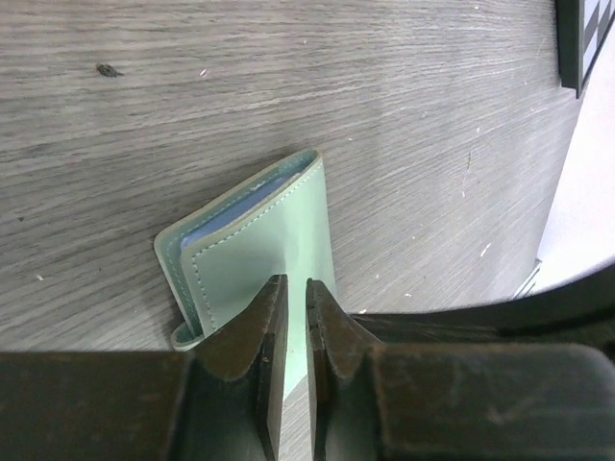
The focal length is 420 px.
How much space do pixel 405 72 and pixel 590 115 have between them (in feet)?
1.70

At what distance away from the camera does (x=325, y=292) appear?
4.78 inches

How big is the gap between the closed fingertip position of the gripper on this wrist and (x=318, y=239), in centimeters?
3.6

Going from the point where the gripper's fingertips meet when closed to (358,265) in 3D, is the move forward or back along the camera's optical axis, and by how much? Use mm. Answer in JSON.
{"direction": "forward", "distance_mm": 96}

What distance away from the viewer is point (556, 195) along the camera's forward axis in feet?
2.14

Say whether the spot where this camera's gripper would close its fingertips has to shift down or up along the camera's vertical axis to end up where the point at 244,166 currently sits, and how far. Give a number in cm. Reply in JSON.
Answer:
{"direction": "up", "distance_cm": 4.3}

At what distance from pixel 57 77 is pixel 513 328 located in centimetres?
16.4

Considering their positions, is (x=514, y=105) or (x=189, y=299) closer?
(x=189, y=299)

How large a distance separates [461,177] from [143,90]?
0.27m

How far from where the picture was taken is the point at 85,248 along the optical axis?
4.72 inches

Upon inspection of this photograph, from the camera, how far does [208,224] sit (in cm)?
14.3

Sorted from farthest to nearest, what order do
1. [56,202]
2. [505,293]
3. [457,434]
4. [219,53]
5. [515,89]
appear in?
[505,293], [515,89], [219,53], [56,202], [457,434]

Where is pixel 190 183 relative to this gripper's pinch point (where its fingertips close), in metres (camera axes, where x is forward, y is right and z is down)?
(-0.009, -0.034, -0.034)

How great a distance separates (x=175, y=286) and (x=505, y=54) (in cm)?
30.1

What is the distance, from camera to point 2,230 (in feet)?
0.34

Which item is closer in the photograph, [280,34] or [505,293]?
[280,34]

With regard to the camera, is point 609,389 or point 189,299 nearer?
point 609,389

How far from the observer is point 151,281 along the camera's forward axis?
0.14 meters

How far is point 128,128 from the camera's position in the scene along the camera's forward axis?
0.12 meters

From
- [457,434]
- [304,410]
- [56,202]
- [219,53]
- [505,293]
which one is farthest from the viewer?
[505,293]

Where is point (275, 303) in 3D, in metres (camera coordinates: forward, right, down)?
(0.116, -0.009, 0.021)

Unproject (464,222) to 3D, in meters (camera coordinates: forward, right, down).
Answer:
(0.363, 0.137, -0.007)

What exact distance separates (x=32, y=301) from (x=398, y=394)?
0.12 meters

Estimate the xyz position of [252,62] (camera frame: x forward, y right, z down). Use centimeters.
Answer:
(14.4, -1.9, -5.8)

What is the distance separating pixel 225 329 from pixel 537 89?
422mm

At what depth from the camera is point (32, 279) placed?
4.39 inches

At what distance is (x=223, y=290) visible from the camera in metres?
0.14
